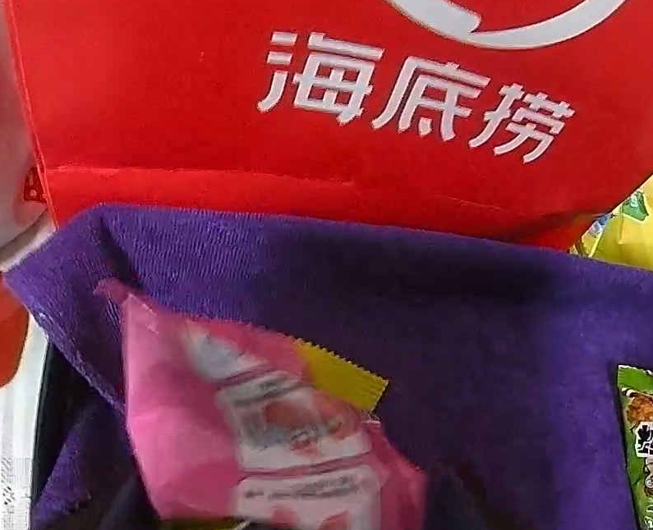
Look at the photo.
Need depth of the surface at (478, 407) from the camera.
0.184 meters

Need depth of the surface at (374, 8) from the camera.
0.113 meters

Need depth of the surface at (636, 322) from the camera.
0.226 meters

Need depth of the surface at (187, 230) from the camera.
0.159 meters

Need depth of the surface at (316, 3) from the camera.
0.111 meters

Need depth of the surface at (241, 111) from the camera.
0.136 meters

